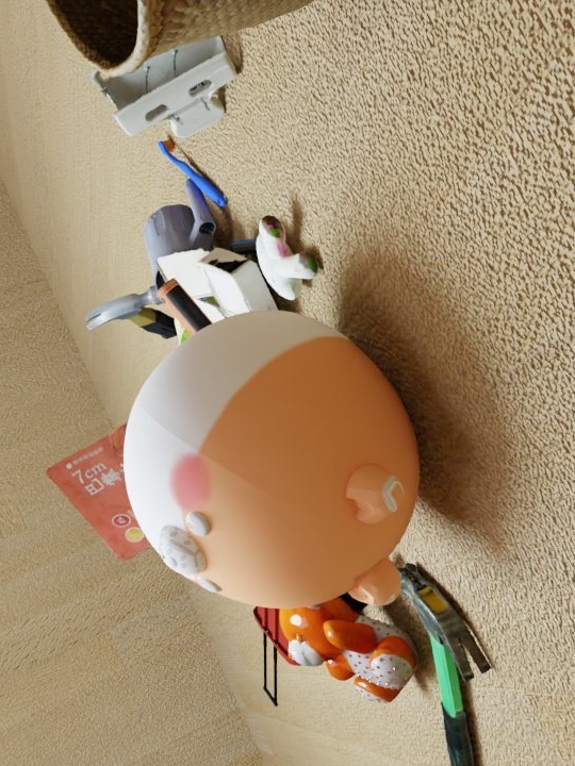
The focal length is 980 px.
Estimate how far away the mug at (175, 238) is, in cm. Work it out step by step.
Edges: (190, 179), (157, 287)
Real span parallel to the image plane ~ 13.9 cm
Apparent span = sqrt((190 - 157)**2 + (287 - 179)**2) = 113 px
Distance = focal length * real span / apparent span = 980 * 13.9 / 113 = 120.5 cm
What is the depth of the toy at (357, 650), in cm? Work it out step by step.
Edges: (279, 610), (412, 677)
Real span parallel to the image plane ~ 17.2 cm
Apparent span = sqrt((412 - 279)**2 + (677 - 610)**2) = 149 px
Distance = focal length * real span / apparent span = 980 * 17.2 / 149 = 113.1 cm
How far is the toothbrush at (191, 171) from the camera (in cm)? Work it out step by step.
Edges: (160, 141), (226, 206)
Real span parallel to the image plane ~ 11.3 cm
Apparent span = sqrt((226 - 160)**2 + (206 - 141)**2) = 93 px
Distance = focal length * real span / apparent span = 980 * 11.3 / 93 = 119.1 cm
